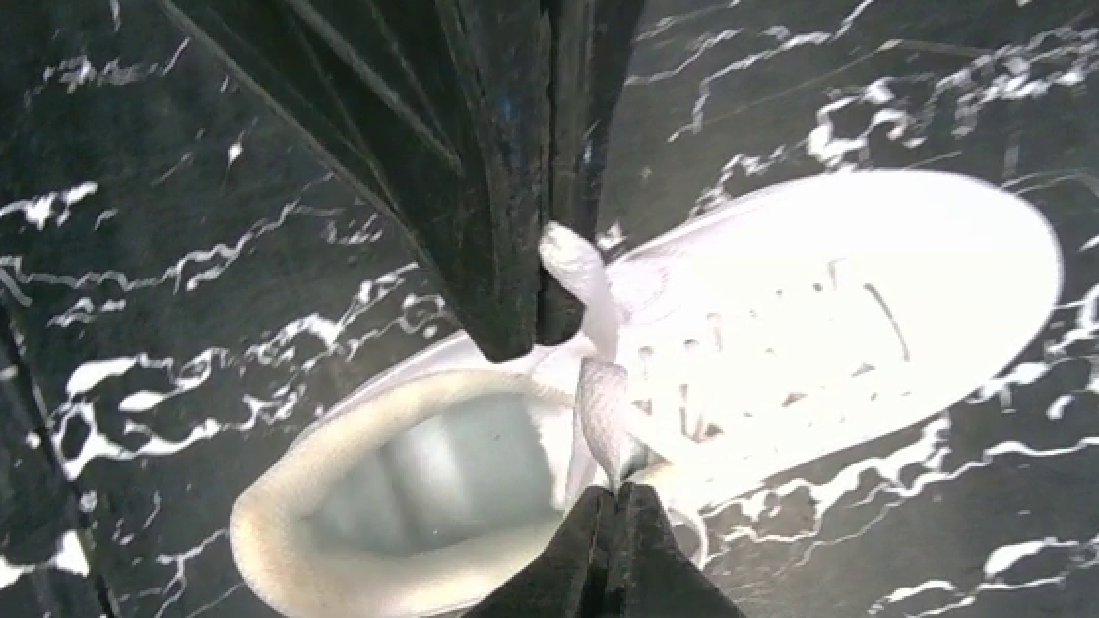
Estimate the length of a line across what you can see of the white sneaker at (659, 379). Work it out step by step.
Physical size ≈ 27.6 cm
Endpoints: (235, 553), (1044, 222)
Apparent size = sqrt((1044 - 235)^2 + (553 - 222)^2) = 874 px
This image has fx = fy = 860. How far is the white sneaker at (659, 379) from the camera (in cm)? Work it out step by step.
Distance from the camera = focal length * physical size / apparent size = 860 * 27.6 / 874 = 27.2 cm
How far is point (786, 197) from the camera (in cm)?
30.1
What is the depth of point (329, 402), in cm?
32.4
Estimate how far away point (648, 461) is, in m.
0.230
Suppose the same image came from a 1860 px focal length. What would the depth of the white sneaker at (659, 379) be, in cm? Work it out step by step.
Distance from the camera = focal length * physical size / apparent size = 1860 * 27.6 / 874 = 58.7 cm
